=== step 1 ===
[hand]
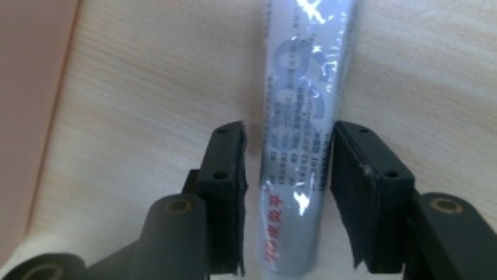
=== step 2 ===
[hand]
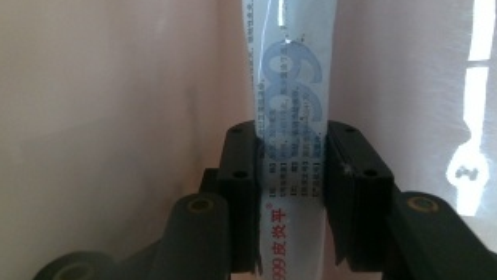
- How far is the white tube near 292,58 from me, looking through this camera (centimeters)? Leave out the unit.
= 8.5
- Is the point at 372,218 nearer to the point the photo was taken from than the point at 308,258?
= Yep.
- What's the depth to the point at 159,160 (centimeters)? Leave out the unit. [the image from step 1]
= 12.8
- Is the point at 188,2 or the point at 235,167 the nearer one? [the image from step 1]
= point at 235,167
